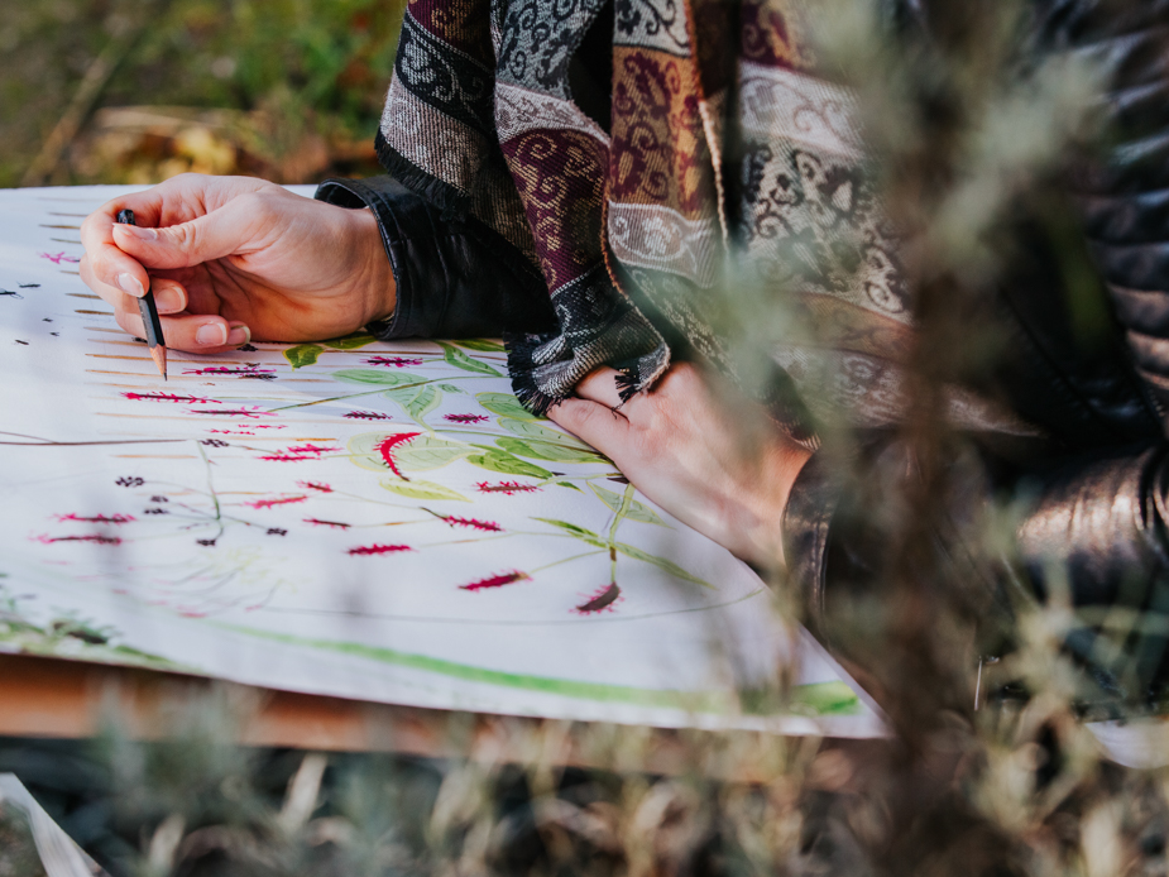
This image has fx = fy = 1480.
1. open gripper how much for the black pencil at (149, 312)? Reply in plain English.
The estimated width of the black pencil at (149, 312) is 0.007 metres.
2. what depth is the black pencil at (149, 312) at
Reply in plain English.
The photo places the black pencil at (149, 312) at a depth of 0.640 metres.
